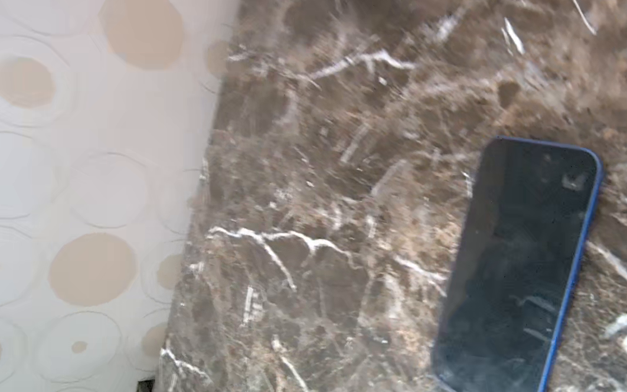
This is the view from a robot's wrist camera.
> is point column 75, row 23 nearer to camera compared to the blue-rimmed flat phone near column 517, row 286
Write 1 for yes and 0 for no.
0
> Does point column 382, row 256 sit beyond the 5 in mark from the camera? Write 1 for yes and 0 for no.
1
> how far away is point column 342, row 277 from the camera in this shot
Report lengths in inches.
13.2
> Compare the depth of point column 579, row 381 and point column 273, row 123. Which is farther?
point column 273, row 123
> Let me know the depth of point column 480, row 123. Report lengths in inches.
9.7
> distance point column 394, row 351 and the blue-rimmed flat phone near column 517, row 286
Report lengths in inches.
4.3
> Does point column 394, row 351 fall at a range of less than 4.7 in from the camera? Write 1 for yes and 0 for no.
0
